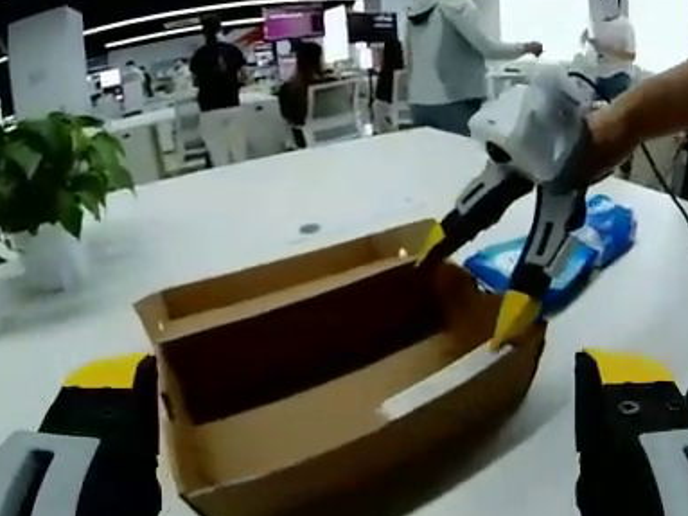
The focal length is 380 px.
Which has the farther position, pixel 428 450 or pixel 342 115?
pixel 342 115

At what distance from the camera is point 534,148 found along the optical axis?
0.720 ft

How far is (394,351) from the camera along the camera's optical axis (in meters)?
0.392

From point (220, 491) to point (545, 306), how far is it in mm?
396

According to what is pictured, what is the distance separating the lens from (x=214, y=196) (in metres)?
0.888

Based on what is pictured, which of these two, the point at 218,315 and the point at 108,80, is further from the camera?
the point at 108,80

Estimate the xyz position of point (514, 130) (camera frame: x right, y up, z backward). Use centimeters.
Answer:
(11.1, 8.0, -21.9)

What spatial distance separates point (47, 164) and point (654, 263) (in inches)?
36.21

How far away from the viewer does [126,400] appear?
3.26 inches

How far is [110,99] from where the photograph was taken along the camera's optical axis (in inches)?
167.53

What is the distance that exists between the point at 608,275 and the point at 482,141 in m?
0.345

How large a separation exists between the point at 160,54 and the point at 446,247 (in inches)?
267.36

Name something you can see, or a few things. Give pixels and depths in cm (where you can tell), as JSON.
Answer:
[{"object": "open cardboard shoe box", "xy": [336, 394], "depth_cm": 34.9}, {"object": "potted plant", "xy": [35, 189]}, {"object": "blue packet", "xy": [609, 231], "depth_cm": 45.2}]

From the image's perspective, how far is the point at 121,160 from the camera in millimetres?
599

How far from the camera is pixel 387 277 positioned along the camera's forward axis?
1.225ft

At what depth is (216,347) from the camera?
318 mm

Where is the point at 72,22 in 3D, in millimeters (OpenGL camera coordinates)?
(-4007, 3069, -3595)

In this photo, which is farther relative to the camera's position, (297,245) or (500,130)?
(297,245)
